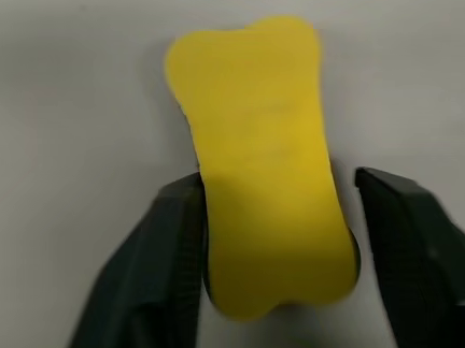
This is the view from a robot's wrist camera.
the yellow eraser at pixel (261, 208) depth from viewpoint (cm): 9.3
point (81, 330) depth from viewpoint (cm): 6.2
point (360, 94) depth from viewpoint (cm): 11.6
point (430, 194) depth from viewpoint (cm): 7.8
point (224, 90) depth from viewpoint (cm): 9.6
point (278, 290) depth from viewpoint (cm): 9.1
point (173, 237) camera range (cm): 7.2
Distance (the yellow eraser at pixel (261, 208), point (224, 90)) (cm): 2.8
